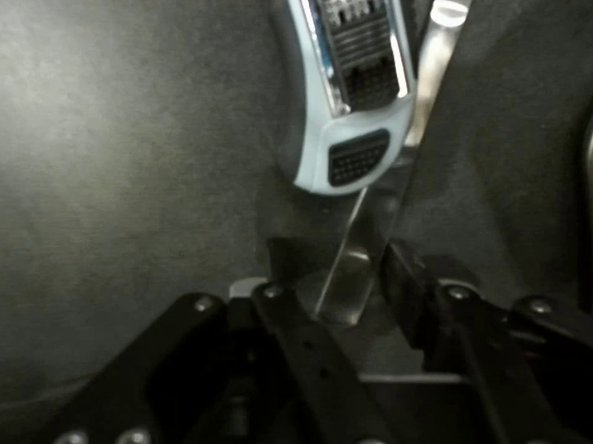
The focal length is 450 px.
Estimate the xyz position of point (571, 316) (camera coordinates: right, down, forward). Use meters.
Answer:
(0.069, 0.024, 0.122)

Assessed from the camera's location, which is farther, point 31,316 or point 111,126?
point 31,316

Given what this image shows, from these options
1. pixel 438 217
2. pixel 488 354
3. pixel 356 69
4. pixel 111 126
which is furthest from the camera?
pixel 438 217

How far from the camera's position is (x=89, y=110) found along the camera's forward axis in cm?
14.2

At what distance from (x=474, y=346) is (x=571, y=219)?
105 millimetres

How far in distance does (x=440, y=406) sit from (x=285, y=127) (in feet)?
0.300

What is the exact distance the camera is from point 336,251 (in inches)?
6.90

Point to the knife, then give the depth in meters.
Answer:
(365, 240), 0.174 meters

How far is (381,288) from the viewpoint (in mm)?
183

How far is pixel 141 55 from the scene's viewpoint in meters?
0.137

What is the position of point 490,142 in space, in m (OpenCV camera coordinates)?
(0.066, -0.027, 0.161)

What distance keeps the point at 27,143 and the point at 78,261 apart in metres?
0.047

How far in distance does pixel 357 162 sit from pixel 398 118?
0.017 meters

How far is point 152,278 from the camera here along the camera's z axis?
173 millimetres

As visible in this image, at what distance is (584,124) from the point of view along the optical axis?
16.2 cm

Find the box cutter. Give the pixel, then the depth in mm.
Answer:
(356, 104), 129 mm

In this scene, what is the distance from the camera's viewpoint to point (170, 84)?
0.141 meters

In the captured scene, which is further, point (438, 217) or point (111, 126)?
point (438, 217)

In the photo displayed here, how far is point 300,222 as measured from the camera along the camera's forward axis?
0.168 m
